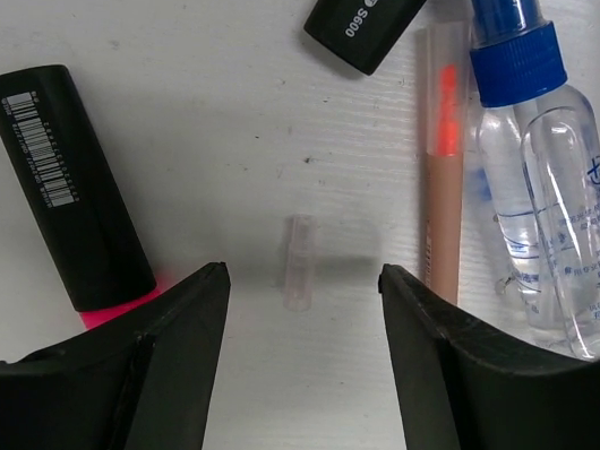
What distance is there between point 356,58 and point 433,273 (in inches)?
3.00

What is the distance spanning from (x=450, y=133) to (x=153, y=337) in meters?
0.100

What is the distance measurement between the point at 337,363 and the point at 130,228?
3.58 inches

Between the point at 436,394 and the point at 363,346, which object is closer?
the point at 436,394

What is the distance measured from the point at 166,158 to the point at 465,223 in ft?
0.337

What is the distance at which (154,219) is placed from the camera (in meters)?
0.149

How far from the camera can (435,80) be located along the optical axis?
5.07 inches

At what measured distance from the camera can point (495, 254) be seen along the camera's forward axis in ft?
0.516

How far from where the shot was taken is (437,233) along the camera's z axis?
5.74 inches

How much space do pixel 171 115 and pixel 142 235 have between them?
42 millimetres

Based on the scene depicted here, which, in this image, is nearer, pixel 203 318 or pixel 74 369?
pixel 74 369

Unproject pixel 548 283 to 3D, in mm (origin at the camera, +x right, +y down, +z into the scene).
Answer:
(79, 18, 136)

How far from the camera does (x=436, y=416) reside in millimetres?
80

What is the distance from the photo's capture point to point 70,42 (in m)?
0.129

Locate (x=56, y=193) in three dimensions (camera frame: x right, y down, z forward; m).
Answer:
(-0.071, -0.009, 0.132)

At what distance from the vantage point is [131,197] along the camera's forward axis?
0.481ft

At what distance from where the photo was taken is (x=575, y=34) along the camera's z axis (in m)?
0.131

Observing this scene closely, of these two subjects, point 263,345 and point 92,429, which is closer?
point 92,429

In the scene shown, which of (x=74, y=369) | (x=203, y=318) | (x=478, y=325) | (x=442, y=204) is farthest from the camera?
(x=442, y=204)

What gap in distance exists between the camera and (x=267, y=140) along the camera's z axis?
14.1cm

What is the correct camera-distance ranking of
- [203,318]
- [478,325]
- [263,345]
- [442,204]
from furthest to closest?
1. [263,345]
2. [442,204]
3. [203,318]
4. [478,325]

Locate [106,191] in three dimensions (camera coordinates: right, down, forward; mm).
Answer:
(-58, -10, 136)

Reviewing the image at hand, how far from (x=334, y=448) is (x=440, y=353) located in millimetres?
133
